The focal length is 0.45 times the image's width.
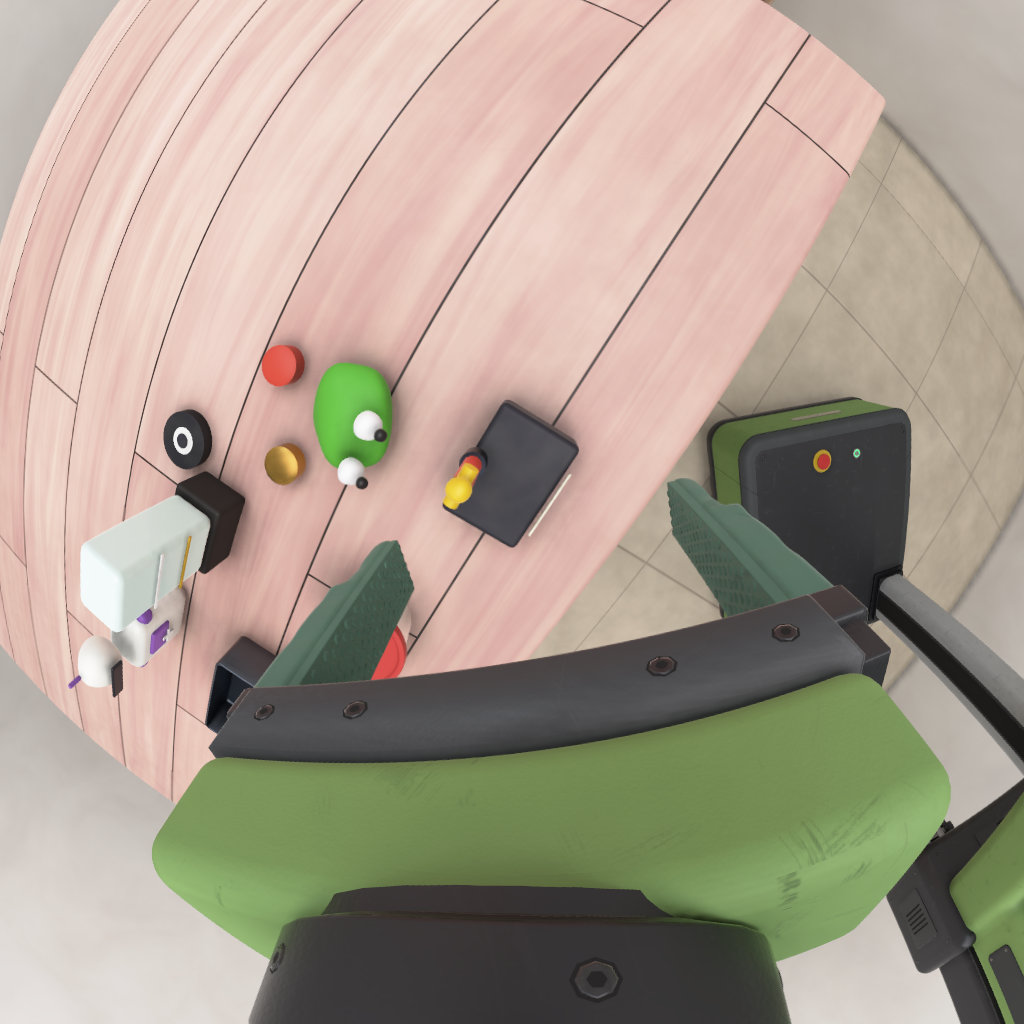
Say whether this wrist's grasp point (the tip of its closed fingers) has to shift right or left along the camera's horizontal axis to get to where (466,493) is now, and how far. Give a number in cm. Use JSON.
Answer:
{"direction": "left", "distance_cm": 3.6}

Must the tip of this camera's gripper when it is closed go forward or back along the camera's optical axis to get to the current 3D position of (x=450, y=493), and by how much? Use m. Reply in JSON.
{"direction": "forward", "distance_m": 0.086}

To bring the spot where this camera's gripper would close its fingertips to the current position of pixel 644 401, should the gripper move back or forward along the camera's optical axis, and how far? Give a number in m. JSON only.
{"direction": "forward", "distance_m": 0.179}

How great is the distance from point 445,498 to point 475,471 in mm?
26

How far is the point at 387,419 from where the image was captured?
1.156 ft

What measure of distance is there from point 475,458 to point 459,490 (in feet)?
0.21

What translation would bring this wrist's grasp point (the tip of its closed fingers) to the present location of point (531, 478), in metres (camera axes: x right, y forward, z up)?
(0.006, 0.170, 0.036)

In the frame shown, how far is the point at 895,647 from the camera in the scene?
127.1cm

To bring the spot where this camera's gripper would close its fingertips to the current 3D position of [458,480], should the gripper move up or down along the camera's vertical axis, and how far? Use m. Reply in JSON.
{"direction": "up", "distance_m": 0.029}

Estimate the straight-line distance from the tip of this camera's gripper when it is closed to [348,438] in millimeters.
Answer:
223

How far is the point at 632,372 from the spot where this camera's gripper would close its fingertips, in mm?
230

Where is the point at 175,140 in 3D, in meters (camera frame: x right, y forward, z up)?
(-0.357, 0.282, 0.394)

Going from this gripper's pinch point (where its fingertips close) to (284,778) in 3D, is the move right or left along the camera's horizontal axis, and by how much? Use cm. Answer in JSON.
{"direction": "left", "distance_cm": 4.3}

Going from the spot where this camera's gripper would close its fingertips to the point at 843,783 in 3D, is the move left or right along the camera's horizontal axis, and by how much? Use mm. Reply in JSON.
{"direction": "right", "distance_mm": 26}

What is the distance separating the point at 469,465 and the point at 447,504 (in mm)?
28

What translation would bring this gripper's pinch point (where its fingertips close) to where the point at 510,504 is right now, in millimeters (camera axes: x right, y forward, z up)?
(-11, 178, 17)

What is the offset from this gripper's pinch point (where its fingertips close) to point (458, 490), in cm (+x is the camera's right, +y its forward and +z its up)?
(-4.1, 8.4, 2.3)

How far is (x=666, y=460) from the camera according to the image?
380 millimetres

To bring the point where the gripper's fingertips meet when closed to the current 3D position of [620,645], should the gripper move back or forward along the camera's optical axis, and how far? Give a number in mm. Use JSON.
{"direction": "back", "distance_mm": 113}

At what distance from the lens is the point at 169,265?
1.090 feet
